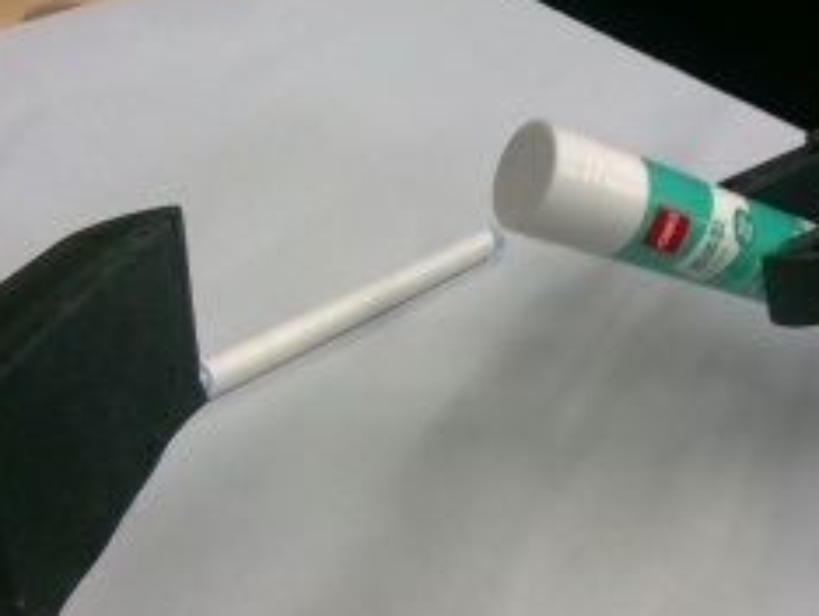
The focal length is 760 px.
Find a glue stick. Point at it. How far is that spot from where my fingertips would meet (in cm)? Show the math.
Where the fingertips would meet: at (551, 261), depth ≈ 11.4 cm
Glue stick: at (586, 197), depth ≈ 16.4 cm
Ahead = object depth - fingertip depth = 16.4 - 11.4 = 5.0 cm
Right of the fingertips ≈ 1.2 cm
Down from the fingertips ≈ -1.0 cm
Distance = √(ahead² + right² + down²) = √(5.0² + 1.2² + (-1.0)²) = 5.2 cm
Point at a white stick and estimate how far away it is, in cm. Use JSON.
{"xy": [288, 341], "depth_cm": 26.0}
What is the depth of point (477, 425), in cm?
26.7
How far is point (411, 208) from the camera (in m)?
0.345
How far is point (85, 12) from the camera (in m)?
0.392
